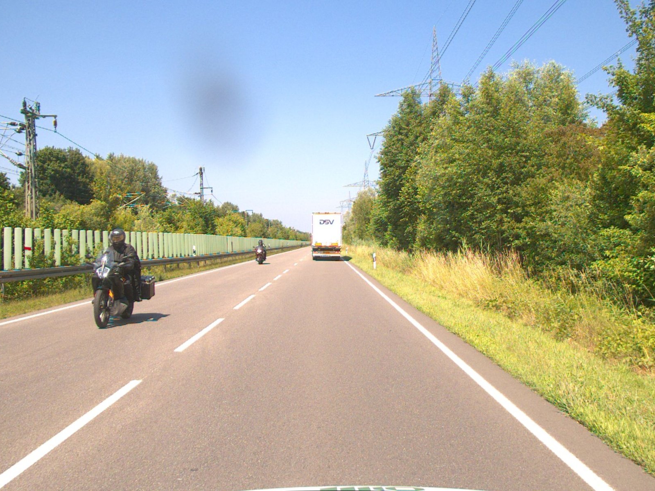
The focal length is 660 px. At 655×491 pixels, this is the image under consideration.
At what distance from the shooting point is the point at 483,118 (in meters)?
27.5

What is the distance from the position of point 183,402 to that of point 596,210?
14.4m

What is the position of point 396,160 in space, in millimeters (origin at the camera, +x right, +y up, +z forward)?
(4665, 5512, 44771)

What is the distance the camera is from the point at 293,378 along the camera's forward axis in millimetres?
7548

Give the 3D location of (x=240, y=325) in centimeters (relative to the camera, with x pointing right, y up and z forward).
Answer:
(-162, -142, 1242)

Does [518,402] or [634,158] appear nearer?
[518,402]

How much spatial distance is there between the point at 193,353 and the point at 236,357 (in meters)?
0.71

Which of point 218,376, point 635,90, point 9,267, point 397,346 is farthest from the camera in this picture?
point 9,267

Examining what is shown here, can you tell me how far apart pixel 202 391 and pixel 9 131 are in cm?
3737

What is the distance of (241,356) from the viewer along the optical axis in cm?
891

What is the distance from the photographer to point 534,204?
82.3 feet

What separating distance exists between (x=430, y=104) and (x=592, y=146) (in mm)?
26219

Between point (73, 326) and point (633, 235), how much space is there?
450 inches

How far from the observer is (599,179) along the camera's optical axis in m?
18.2

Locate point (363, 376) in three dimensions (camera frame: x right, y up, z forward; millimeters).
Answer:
(420, -1453, 7688)

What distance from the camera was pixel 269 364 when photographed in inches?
328

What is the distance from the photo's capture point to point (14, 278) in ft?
63.0

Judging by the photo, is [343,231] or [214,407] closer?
[214,407]

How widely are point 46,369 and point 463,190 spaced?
79.0 feet

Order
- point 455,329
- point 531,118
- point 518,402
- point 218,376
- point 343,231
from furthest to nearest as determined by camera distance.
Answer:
point 343,231 → point 531,118 → point 455,329 → point 218,376 → point 518,402

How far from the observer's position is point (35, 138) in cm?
3847

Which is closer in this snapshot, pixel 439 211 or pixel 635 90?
pixel 635 90

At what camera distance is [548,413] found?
19.9ft
